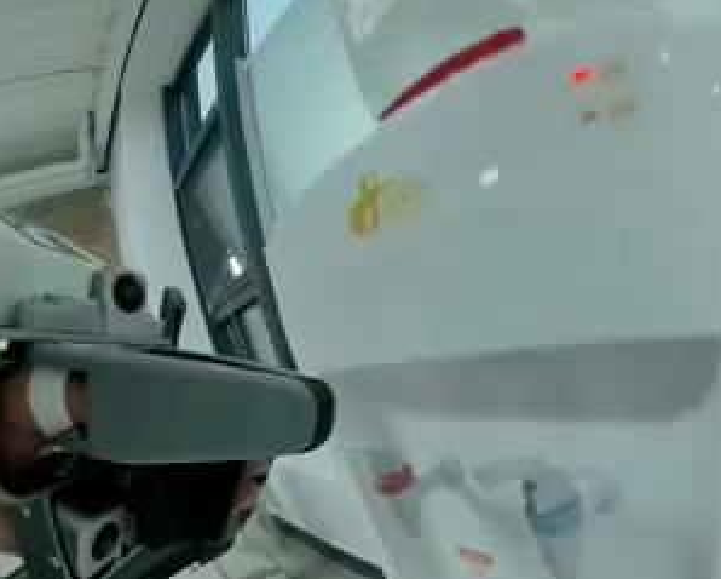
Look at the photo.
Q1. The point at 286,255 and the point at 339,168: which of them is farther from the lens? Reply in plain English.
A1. Of the point at 286,255 and the point at 339,168, the more distant from the viewpoint is the point at 286,255.

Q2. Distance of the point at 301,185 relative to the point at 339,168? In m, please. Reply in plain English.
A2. The vector from the point at 339,168 to the point at 301,185 has a length of 1.30 m.

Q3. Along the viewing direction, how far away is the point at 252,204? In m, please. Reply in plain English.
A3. Seen from the camera, the point at 252,204 lies at a depth of 1.68 m.

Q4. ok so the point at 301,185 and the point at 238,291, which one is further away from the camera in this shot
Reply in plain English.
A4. Of the point at 301,185 and the point at 238,291, the one farther from the camera is the point at 238,291.

